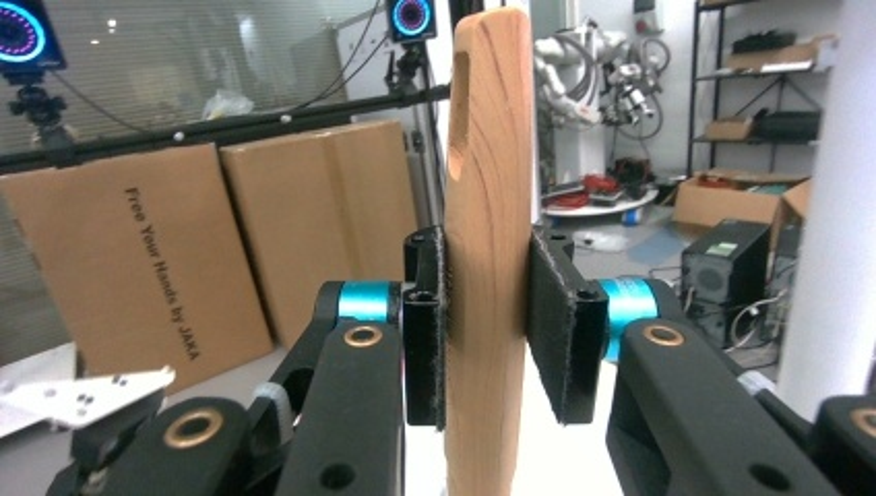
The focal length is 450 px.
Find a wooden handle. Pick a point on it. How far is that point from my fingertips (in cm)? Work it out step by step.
Where the fingertips would meet: pixel (473, 273), depth ≈ 11.2 cm
Wooden handle: pixel (488, 228), depth ≈ 9.2 cm
Forward = object depth - fingertip depth = 9.2 - 11.2 = -2.0 cm
Right of the fingertips ≈ 0.2 cm
Down from the fingertips ≈ -1.0 cm
Total distance = √(forward² + right² + down²) = √((-2.0)² + 0.2² + (-1.0)²) = 2.2 cm
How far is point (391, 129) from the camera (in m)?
1.949
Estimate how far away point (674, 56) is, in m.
2.915
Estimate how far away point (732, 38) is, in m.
2.743
